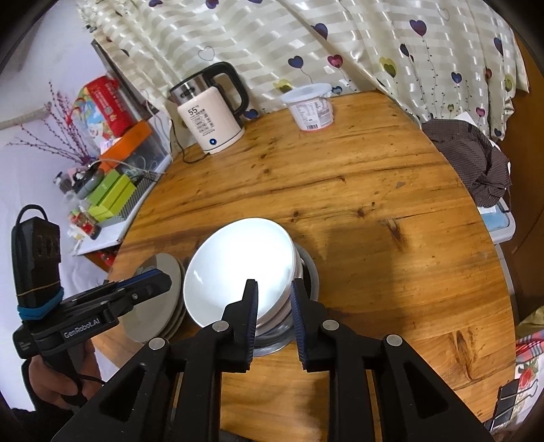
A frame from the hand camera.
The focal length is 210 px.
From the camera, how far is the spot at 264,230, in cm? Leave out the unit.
18.9
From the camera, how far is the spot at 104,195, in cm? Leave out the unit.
56.6
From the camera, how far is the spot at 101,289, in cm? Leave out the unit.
15.9
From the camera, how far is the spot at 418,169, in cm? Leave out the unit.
24.8
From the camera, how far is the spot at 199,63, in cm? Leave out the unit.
45.0
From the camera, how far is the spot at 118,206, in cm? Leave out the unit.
59.2
